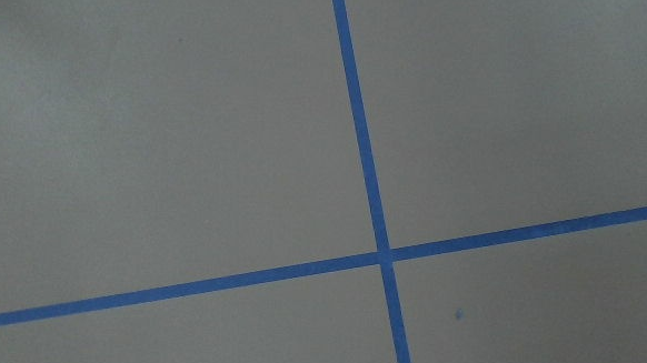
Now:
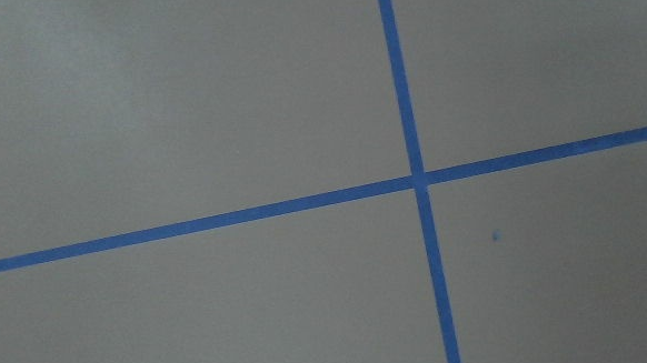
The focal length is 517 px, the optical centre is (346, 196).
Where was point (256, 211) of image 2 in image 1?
[221, 282]
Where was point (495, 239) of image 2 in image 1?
[457, 317]
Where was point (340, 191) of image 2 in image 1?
[307, 265]
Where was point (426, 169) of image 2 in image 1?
[391, 246]
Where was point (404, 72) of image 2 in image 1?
[372, 151]
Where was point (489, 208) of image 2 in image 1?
[452, 286]
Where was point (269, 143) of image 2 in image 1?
[238, 214]
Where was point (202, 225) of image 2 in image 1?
[166, 295]
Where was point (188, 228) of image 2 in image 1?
[151, 297]
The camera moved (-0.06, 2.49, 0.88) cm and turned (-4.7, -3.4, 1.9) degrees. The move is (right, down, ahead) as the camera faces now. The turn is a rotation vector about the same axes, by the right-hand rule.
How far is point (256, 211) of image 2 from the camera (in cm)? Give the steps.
In image 1: (221, 282)
Lens distortion: small
Without the rotation = (221, 282) rotated by (4.7, 3.4, -1.9) degrees = (256, 242)
Shift in y = 242 − 211 = 31 px
Pixels from centre = 242 − 196 = 46 px
Depth = (focal length × move down − pixels from centre × move ahead) ÷ shift = (517 × 2.49 − 46 × 0.88) ÷ 31 = (1287.33 − 40.48) ÷ 31 = 1246.85 ÷ 31 = 40.2 cm
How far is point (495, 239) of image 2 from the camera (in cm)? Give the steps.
In image 1: (457, 317)
Lens distortion: small
Without the rotation = (457, 317) rotated by (4.7, 3.4, -1.9) degrees = (491, 270)
Shift in y = 270 − 239 = 31 px
Pixels from centre = 270 − 196 = 74 px
Depth = (focal length × move down − pixels from centre × move ahead) ÷ shift = (517 × 2.49 − 74 × 0.88) ÷ 31 = (1287.33 − 65.12) ÷ 31 = 1222.21 ÷ 31 = 39.4 cm
